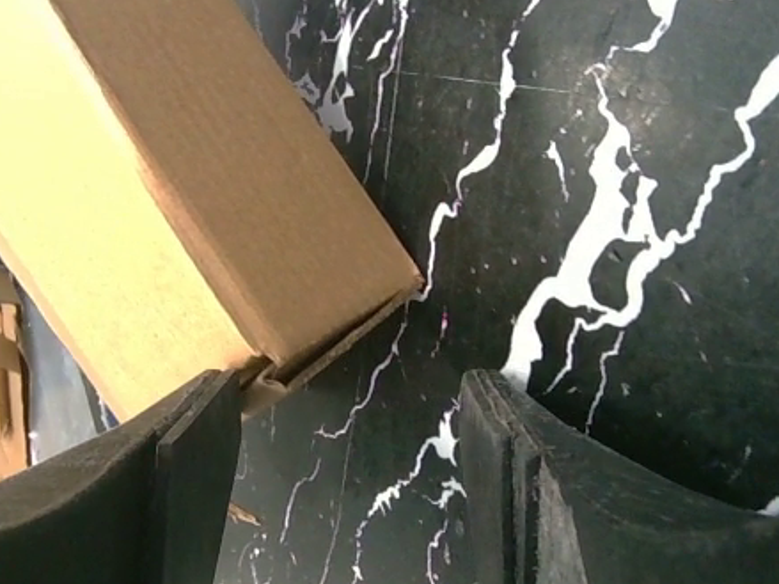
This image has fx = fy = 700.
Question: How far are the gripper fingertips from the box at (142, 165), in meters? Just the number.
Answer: 0.063

